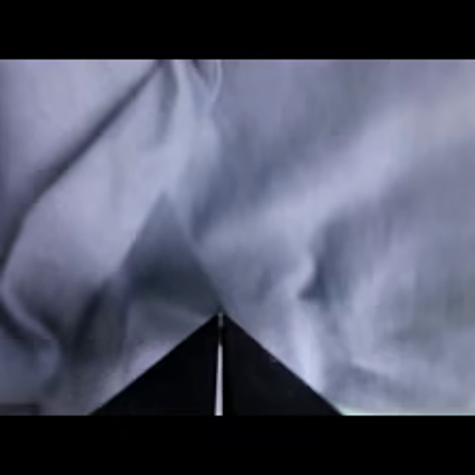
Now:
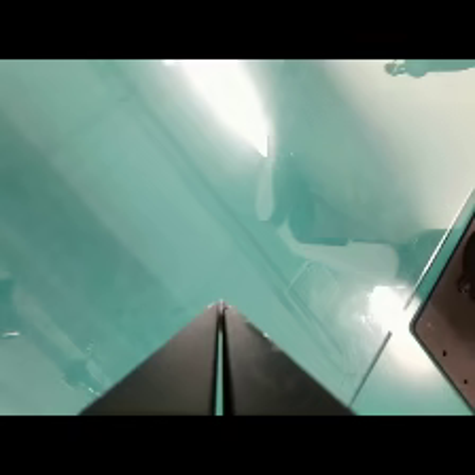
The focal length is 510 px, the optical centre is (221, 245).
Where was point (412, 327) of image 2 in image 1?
out of view
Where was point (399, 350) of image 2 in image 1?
out of view
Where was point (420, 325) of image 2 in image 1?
out of view
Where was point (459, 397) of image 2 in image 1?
out of view
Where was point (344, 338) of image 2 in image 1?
out of view
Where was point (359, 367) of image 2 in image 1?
out of view
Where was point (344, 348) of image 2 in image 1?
out of view
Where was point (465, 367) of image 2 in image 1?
out of view
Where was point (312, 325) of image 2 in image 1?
out of view
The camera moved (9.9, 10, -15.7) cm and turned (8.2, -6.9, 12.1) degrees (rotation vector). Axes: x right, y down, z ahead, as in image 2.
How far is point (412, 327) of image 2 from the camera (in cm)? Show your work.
In image 1: out of view, so can't triangulate
Estimated depth ~ 53.4 cm
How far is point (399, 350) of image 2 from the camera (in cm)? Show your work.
In image 1: out of view, so can't triangulate
Estimated depth ~ 51.9 cm
